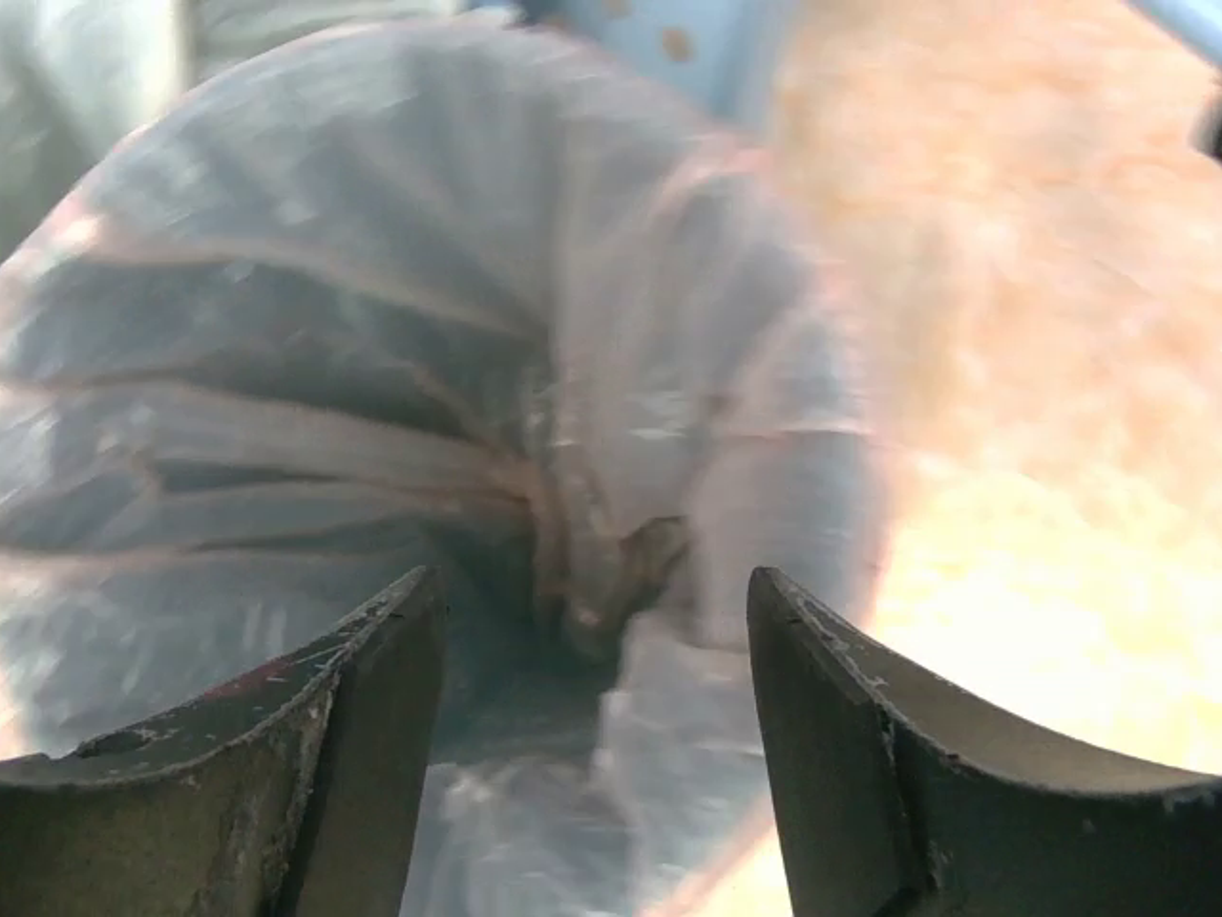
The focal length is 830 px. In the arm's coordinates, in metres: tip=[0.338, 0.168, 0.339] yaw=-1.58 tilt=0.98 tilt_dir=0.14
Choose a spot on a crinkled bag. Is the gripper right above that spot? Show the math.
Crinkled bag: pixel (422, 316)
Where the gripper would land: (722, 557)
Offset right in the image: about -0.101 m
Offset up in the image: about 0.093 m
Image right, in the arm's axes = (cos(yaw), sin(yaw)) = (cos(-1.58), sin(-1.58)) = (-0.009, -1.000)
Image up, in the arm's axes = (-sin(yaw), cos(yaw)) = (1.000, -0.009)
Move = offset right * image right + offset up * image up = -0.101 * (-0.009, -1.000) + 0.093 * (1.000, -0.009) = (0.094, 0.100) m
Target = tip + move = (0.338, 0.168) + (0.094, 0.100) = (0.432, 0.268) m
Length of the move = sqrt(0.094^2 + 0.100^2) = 0.137 m
Lined up (within 0.02 m)? 0.137 >= 0.02, so no
